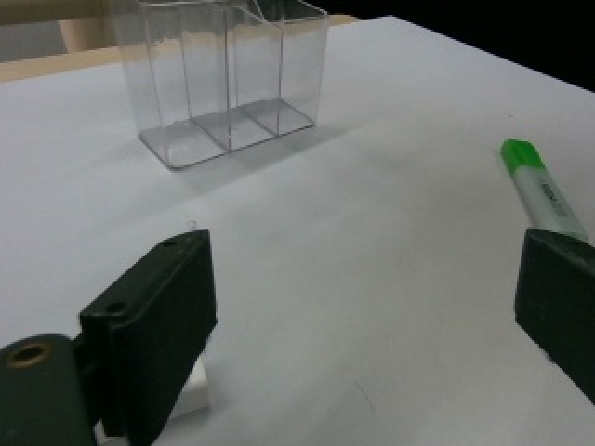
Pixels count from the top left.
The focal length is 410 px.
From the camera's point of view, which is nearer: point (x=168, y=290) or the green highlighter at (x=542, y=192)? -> point (x=168, y=290)
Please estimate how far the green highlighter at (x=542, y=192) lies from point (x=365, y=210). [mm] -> 124
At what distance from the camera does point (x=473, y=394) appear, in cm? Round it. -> 17
